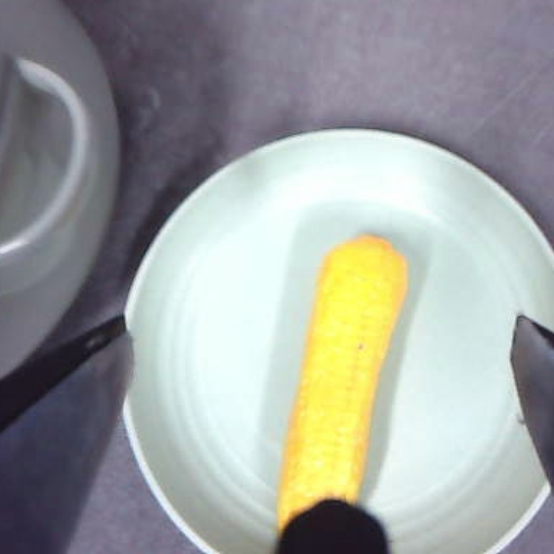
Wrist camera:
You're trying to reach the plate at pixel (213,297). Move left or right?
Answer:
Left.
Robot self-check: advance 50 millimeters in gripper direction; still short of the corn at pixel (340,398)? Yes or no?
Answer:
Yes.
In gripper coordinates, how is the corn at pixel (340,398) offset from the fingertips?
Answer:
Right by 0.8 centimeters; down by 9.5 centimeters; forward by 10.1 centimeters.
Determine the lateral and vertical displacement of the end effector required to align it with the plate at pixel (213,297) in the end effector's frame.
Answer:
Left by 5.3 centimeters; down by 8.2 centimeters.
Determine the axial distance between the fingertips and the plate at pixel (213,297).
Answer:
16.2 centimeters.
